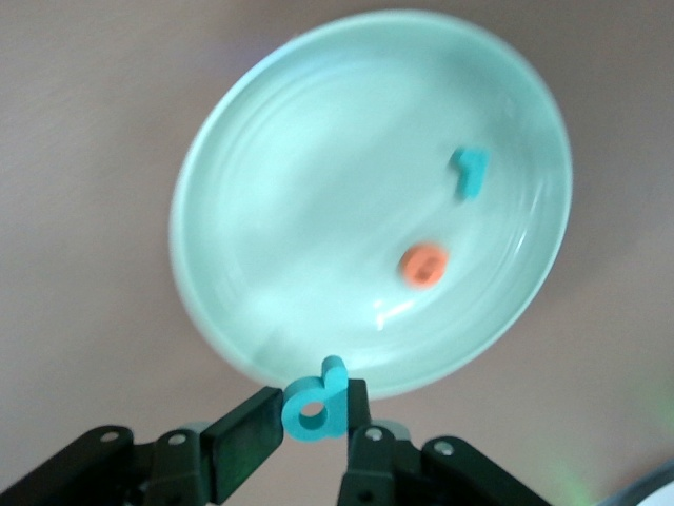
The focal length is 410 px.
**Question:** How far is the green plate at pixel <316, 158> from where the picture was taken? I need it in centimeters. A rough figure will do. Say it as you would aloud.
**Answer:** nineteen centimetres

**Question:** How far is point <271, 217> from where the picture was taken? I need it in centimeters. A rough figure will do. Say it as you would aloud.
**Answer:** twenty centimetres

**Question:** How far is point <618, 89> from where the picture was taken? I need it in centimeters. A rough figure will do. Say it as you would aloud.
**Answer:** twenty-one centimetres

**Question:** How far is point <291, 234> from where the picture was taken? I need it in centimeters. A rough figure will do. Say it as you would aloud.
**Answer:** twenty-one centimetres

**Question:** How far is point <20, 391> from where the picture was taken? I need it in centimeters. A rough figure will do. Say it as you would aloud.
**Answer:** twenty-three centimetres

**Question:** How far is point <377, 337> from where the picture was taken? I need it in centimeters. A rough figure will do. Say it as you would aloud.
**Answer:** twenty-four centimetres

